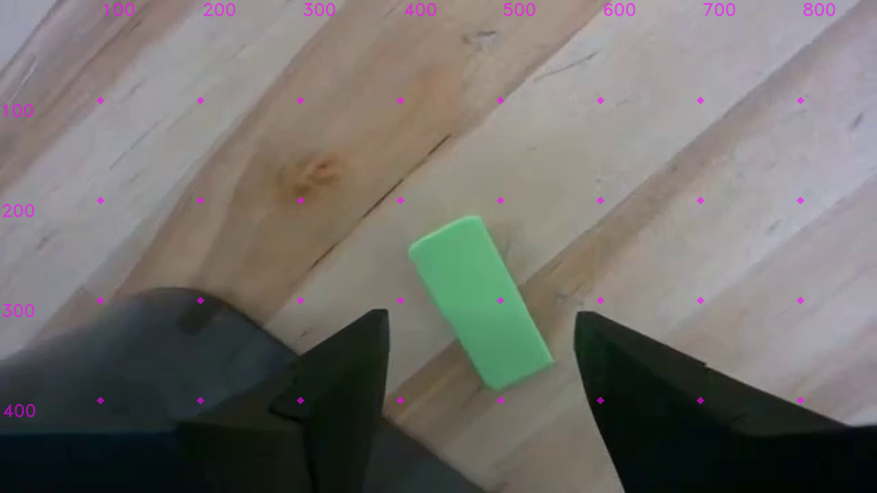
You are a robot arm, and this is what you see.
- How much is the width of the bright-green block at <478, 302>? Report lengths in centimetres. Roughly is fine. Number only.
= 2
